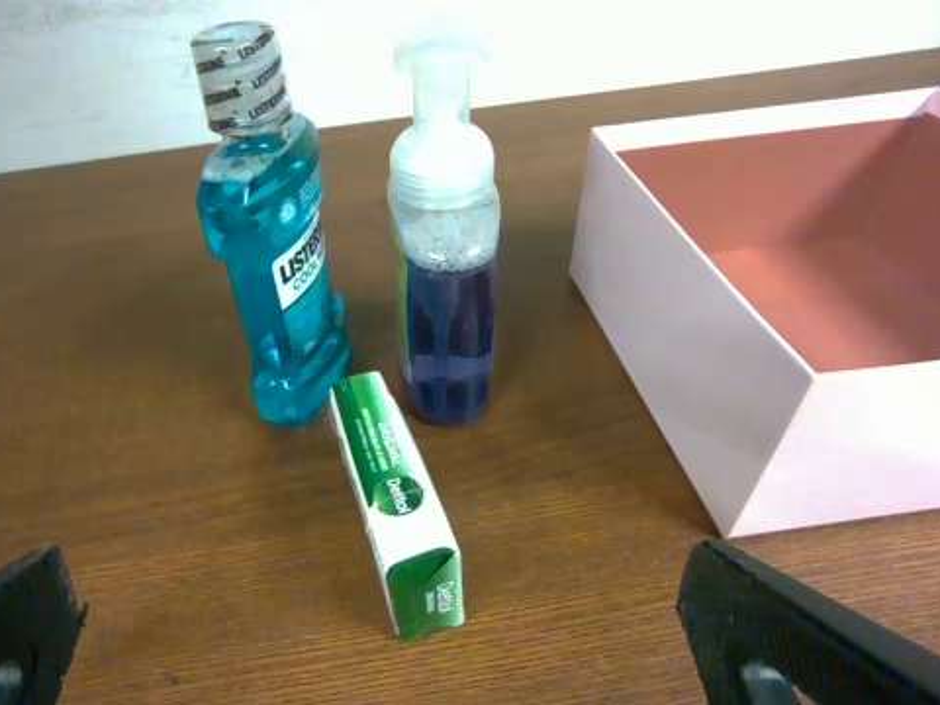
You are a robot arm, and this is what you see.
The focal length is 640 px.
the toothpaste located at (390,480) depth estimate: 22.1 centimetres.
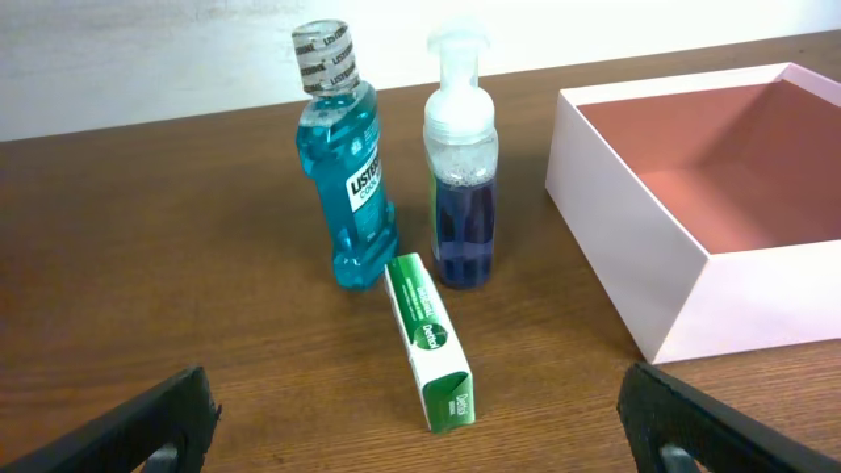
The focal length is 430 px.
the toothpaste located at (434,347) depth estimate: 21.2 centimetres.
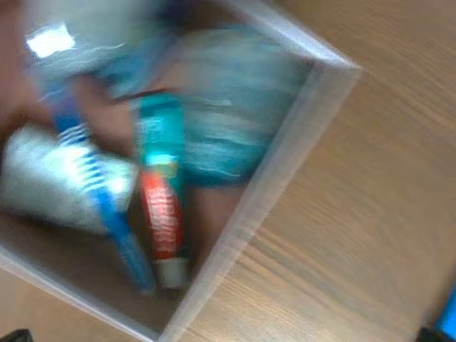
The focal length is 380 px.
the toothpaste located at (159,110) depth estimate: 29.0 centimetres.
